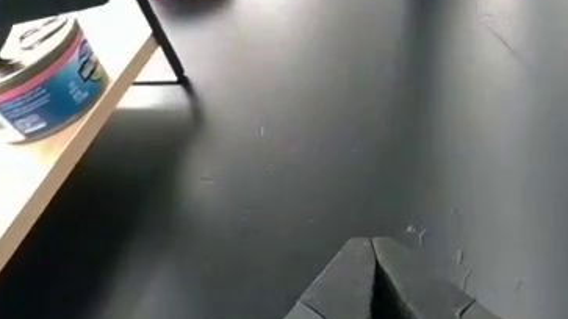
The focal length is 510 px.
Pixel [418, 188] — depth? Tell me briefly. Estimated at 10.2 in.
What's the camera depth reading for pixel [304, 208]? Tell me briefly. The camera is 10.7 in from pixel [304, 208].
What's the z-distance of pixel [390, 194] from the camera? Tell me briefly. 10.3 in or so.
